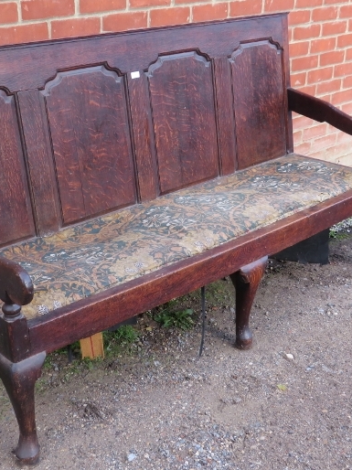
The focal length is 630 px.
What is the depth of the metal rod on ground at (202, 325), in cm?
288.7
